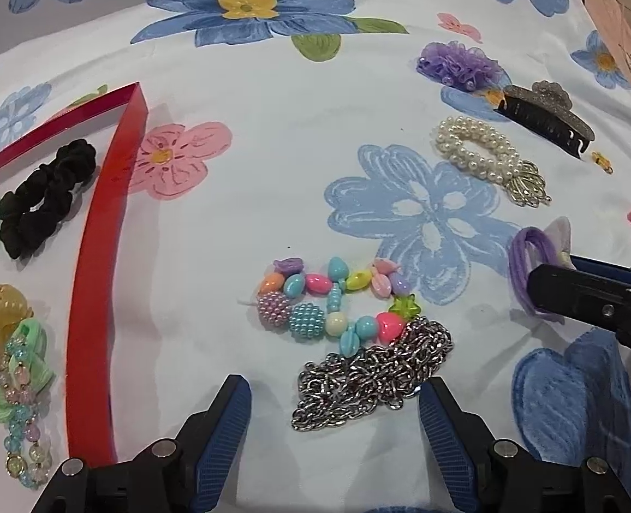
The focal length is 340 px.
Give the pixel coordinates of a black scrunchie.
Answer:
(45,197)

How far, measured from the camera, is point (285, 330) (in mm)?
130

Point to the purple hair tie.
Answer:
(534,260)

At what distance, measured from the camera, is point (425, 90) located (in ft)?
0.840

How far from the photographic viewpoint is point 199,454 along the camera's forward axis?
0.229ft

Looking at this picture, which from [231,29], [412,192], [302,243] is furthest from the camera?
[231,29]

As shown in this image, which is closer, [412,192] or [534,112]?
[412,192]

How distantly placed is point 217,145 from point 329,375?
0.154m

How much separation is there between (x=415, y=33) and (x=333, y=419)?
440mm

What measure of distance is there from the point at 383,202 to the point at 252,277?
7.8 centimetres

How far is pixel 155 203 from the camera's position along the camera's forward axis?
17.1 centimetres

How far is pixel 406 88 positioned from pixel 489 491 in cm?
28.1

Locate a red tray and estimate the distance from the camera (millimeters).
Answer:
(94, 287), 120 millimeters

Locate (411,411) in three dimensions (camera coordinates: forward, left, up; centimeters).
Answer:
(10.9, -3.5, -5.6)

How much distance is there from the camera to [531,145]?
0.223 metres

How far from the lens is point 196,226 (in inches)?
6.32

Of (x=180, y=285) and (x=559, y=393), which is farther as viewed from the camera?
(x=180, y=285)

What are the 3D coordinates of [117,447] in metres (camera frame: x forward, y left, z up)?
(0.095, 0.076, -0.068)

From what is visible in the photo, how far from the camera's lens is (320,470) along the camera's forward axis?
9.6 centimetres

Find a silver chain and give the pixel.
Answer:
(373, 380)

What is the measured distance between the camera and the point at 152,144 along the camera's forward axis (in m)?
0.202

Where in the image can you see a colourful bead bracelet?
[334, 304]
